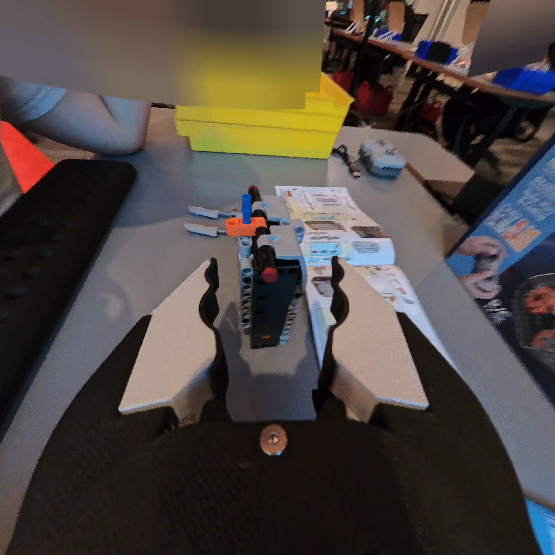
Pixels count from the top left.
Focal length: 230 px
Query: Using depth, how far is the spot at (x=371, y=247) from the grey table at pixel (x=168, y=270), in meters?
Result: 0.236 m
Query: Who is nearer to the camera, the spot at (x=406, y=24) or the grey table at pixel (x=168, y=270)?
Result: the grey table at pixel (x=168, y=270)
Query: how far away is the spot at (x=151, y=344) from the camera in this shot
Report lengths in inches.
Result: 3.0 in
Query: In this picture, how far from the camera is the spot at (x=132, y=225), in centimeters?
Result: 28.1 cm
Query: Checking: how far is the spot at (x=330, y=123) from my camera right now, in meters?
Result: 0.415 m
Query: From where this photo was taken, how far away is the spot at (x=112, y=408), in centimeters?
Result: 6.0 cm
